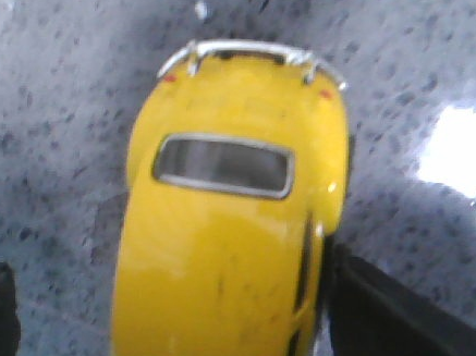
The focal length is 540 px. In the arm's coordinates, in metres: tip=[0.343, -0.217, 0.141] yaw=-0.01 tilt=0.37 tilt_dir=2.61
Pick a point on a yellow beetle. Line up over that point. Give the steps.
Yellow beetle: pixel (238, 155)
Spot straight below the gripper: (167, 324)
Gap right in the picture ≈ 0.016 m
Gap up in the picture ≈ 0.040 m
Picture right, in the arm's axes = (cos(yaw), sin(yaw)) = (cos(-0.01), sin(-0.01)) = (1.000, -0.010)
Picture up, in the arm's axes = (-sin(yaw), cos(yaw)) = (0.010, 1.000)
Move = gap right · picture right + gap up · picture up = 0.016 · (1.000, -0.010) + 0.040 · (0.010, 1.000) = (0.016, 0.040) m
New position = tip + move = (0.343, -0.217) + (0.016, 0.040) = (0.359, -0.177) m
Distance to move = √(0.016² + 0.040²) = 0.043 m
Lined up before the move (within 0.02 m)? 0.043 ≥ 0.02, so no
